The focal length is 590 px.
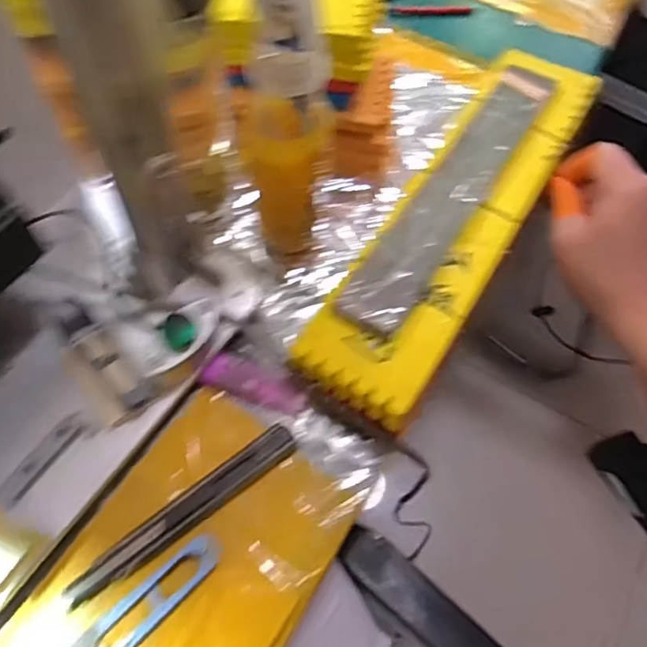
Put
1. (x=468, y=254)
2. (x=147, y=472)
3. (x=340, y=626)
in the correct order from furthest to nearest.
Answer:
(x=340, y=626), (x=468, y=254), (x=147, y=472)

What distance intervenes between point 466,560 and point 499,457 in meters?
0.23

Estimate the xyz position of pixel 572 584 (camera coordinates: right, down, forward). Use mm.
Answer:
(495, 520, 1237)

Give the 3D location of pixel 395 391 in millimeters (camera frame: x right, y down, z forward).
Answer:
(42, 39, 353)

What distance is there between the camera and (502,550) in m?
1.29

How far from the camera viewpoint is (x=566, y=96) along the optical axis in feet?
1.60

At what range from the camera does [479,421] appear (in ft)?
4.38

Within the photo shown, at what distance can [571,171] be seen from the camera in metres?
0.46

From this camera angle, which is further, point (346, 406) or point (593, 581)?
point (593, 581)

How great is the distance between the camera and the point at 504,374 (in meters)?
1.34

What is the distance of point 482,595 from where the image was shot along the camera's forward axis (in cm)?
127.7

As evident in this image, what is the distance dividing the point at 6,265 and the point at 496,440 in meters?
1.18

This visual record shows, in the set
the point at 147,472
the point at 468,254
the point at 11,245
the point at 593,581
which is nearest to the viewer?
the point at 11,245

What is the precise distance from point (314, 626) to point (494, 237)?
1.046 feet

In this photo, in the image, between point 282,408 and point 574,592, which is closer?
point 282,408

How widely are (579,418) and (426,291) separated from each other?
1027 millimetres

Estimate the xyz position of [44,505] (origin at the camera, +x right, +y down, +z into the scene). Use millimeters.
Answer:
(-156, 101, 331)

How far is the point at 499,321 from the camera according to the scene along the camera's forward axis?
4.389 feet

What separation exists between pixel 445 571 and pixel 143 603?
1098 millimetres

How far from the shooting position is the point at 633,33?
1.01m

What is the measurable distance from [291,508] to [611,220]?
11.21 inches

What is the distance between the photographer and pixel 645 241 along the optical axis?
1.340 feet
